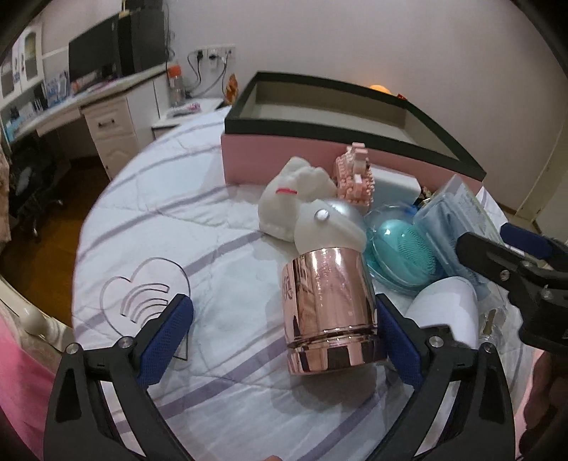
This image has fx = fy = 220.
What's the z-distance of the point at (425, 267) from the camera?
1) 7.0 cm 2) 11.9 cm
2)
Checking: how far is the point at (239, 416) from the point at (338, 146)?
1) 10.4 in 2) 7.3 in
2)
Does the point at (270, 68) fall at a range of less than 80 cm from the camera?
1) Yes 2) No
2)
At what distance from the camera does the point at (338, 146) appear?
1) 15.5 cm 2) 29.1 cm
1)
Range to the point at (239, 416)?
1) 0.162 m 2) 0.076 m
2)
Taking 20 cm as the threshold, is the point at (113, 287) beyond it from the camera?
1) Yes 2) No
2)
